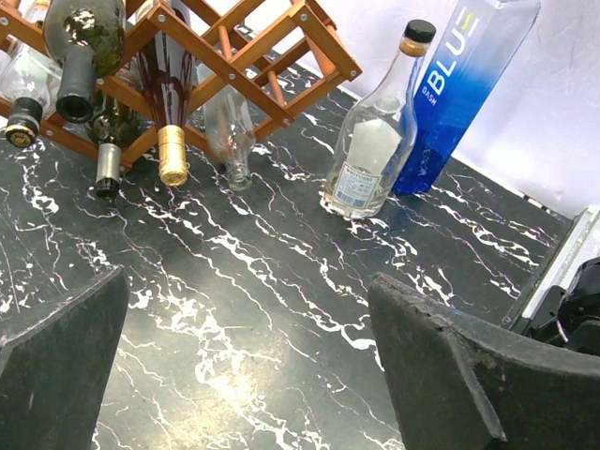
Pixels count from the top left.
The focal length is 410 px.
Q1. Horizontal direction for moving the bottle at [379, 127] to the rack at [0, 25]? (left/right)
A1. left

Q2. Find the black cap at [420, 30] in the image. Is the rack at [0, 25] to the right or left of it?
A2. left

Q3. On the screen, to get to the rack at [0, 25], which vertical direction does the bottle need to take?
A3. up

Q4. Determine whether the black cap at [420, 30] is down or up from the bottle in the image.
A4. up

